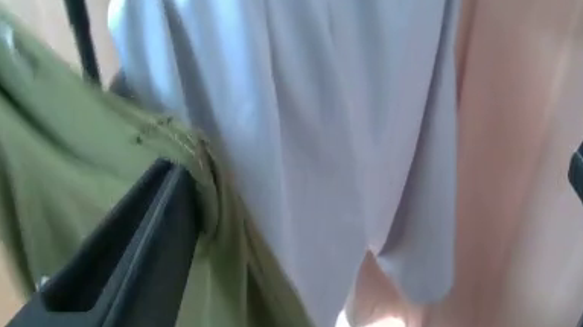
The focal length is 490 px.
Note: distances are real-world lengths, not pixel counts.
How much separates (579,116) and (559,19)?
119 millimetres

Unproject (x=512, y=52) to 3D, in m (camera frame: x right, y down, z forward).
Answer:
(0.255, -0.129, 0.550)

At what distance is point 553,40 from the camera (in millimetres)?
518

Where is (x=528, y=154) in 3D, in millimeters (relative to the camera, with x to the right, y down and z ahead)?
(304, -12, 603)

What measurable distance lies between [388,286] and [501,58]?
0.520 m

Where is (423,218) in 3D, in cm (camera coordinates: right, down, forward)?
(19.2, 8.0, 70.1)

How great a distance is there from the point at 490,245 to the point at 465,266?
70 mm

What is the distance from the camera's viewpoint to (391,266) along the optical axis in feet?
2.625

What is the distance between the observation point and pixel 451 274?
0.780 m

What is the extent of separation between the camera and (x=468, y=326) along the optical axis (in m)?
0.839

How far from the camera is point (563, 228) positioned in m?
0.627

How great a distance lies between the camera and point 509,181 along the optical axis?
640mm

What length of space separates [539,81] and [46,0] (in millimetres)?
941

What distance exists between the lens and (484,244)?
2.358 ft

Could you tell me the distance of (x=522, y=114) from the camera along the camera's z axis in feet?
1.905

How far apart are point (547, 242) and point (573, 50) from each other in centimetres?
28.1

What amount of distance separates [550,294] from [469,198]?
198mm

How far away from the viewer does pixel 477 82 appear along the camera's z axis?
595mm
